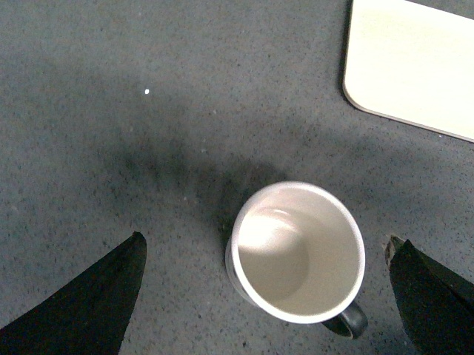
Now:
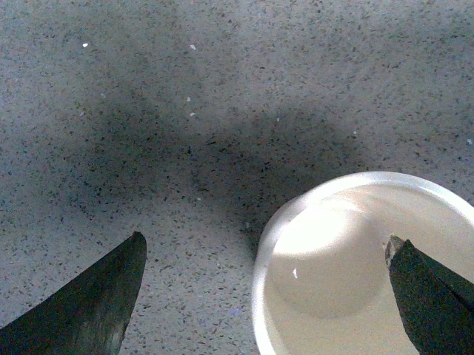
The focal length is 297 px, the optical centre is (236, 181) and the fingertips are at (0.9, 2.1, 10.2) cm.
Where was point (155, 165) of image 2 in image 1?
[172, 174]
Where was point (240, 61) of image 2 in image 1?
[241, 127]
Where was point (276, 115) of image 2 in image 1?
[256, 163]
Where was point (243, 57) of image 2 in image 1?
[244, 126]
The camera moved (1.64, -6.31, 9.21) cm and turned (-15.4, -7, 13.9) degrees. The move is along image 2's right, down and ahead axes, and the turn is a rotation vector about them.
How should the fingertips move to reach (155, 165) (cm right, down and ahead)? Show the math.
Same point in image 1: (172, 174)
Lens distortion: small
With the camera's turn undone = (172, 174) rotated by (15.4, 7, -13.9) degrees = (198, 105)
Parallax in y = 105 − 165 = -60 px
Pixels from centre = 105 − 181 = -76 px
Depth = (focal length × move down − pixels from centre × move ahead) ÷ parallax = (297 × (-6.31) − (-76) × 9.21) ÷ (-60) = (-1874.07 − (-699.96)) ÷ (-60) = -1174.11 ÷ (-60) = 19.6 cm
Right of the camera = (x − centre x) × depth ÷ focal length = (155 − 236) × 19.6 ÷ 297 = -5.3 cm
Down from the camera = (y − centre y) × depth ÷ focal length = (165 − 181) × 19.6 ÷ 297 = -1.1 cm
Offset = (right, down, depth) − fingertips = (-5.3, -1.1, 19.6) − (0.9, 2.1, 10.2) = (-6.2, -3.2, 9.4) cm
Between the fingers? no
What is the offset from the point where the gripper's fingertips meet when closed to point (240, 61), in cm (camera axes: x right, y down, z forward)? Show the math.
Same point in image 1: (241, 127)
Lens distortion: small
With the camera's turn undone = (241, 127) rotated by (15.4, 7, -13.9) degrees = (255, 34)
Parallax in y = 34 − 61 = -27 px
Pixels from centre = 34 − 181 = -147 px
Depth = (focal length × move down − pixels from centre × move ahead) ÷ parallax = (297 × (-6.31) − (-147) × 9.21) ÷ (-27) = (-1874.07 − (-1353.87)) ÷ (-27) = -520.2 ÷ (-27) = 19.3 cm
Right of the camera = (x − centre x) × depth ÷ focal length = (240 − 236) × 19.3 ÷ 297 = 0.3 cm
Down from the camera = (y − centre y) × depth ÷ focal length = (61 − 181) × 19.3 ÷ 297 = -7.8 cm
Offset = (right, down, depth) − fingertips = (0.3, -7.8, 19.3) − (0.9, 2.1, 10.2) = (-0.6, -9.9, 9.1) cm
Between the fingers? no
